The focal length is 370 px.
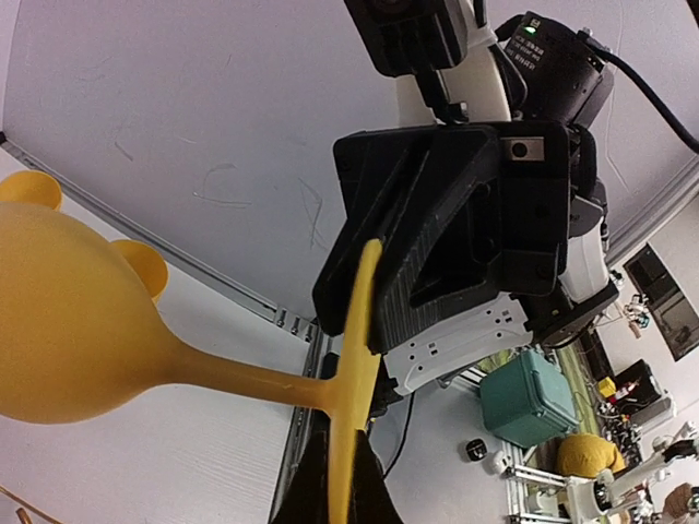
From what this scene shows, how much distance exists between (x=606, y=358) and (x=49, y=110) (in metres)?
5.091

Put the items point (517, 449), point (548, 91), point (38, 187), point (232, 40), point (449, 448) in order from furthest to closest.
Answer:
point (517, 449) → point (449, 448) → point (232, 40) → point (38, 187) → point (548, 91)

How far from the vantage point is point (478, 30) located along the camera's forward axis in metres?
0.117

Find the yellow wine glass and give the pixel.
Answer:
[76, 328]

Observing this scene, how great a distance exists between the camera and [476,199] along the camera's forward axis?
12.2 cm

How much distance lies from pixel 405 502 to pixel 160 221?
2.067 ft

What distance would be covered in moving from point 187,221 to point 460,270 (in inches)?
21.54

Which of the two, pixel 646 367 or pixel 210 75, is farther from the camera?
pixel 646 367

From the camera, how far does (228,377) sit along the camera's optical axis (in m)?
0.082

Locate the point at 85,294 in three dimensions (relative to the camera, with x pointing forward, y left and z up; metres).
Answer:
(0.078, 0.063, -0.010)

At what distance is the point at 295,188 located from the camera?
533mm

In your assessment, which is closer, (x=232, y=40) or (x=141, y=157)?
(x=232, y=40)

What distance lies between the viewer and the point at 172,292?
0.544 m

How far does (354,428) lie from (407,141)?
0.315 feet

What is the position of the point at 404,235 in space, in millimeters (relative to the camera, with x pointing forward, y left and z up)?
(94, -17, 5)

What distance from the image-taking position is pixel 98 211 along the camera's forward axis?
544 mm

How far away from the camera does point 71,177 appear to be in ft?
1.792

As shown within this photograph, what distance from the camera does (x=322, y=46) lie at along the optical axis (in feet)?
1.329
